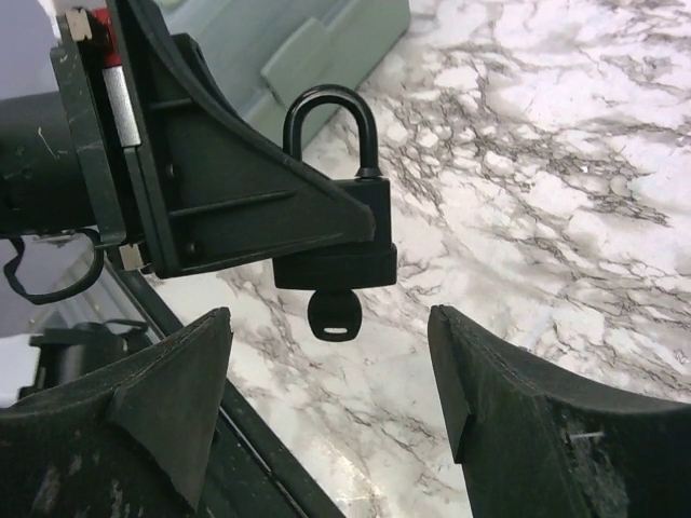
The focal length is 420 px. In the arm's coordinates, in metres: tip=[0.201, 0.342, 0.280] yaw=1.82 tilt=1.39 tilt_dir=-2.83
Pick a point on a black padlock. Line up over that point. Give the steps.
Black padlock: pixel (332, 270)
Going straight down, the gripper lands at: (448, 423)
Offset right in the image: about -0.011 m
Offset up in the image: about 0.035 m
Image right, in the arm's axes = (cos(yaw), sin(yaw)) = (cos(1.82), sin(1.82)) = (-0.247, 0.969)
Image up, in the arm's axes = (-sin(yaw), cos(yaw)) = (-0.969, -0.247)
Move = offset right * image right + offset up * image up = -0.011 * (-0.247, 0.969) + 0.035 * (-0.969, -0.247) = (-0.031, -0.019) m
New position = tip + move = (0.201, 0.342) + (-0.031, -0.019) = (0.170, 0.323) m
Distance to move = sqrt((-0.031)^2 + (-0.019)^2) = 0.036 m
Lined up to begin with (within 0.02 m)? 0.036 >= 0.02, so no
